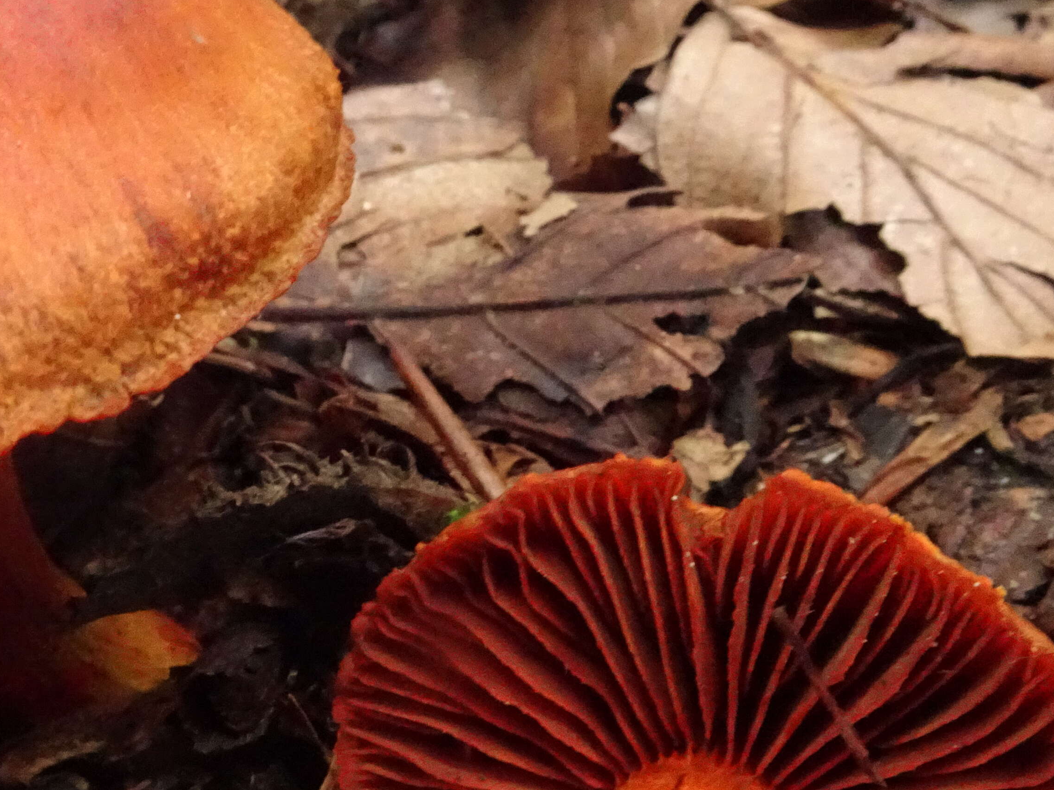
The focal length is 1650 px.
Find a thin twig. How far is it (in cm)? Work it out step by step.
Location: (490, 307)
Edges: (253, 321), (808, 280)
Apparent size = √((808 − 253)² + (321 − 280)²) = 557 px
Actual size ≈ 4.1 cm
Distance from the camera = focal length × actual size ÷ apparent size = 1650 × 4.1 ÷ 557 = 12.1 cm
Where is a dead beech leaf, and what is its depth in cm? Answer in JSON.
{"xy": [904, 180], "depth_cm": 12.3}
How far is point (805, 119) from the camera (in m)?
0.13
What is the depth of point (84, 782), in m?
0.10
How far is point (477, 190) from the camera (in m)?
0.13
